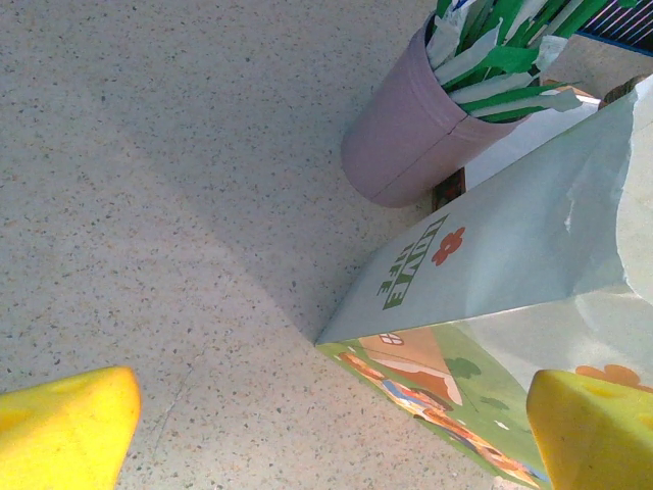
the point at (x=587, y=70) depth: 59 centimeters
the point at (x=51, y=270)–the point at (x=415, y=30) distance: 47 centimeters
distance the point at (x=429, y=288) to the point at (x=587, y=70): 58 centimeters
